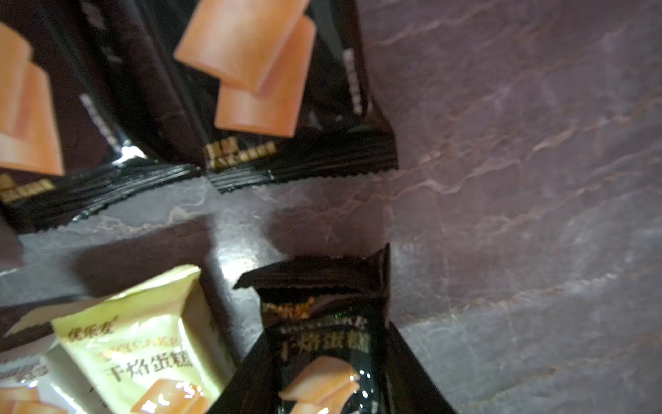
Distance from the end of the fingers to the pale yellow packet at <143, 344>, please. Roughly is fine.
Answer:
About 7 cm straight-line.
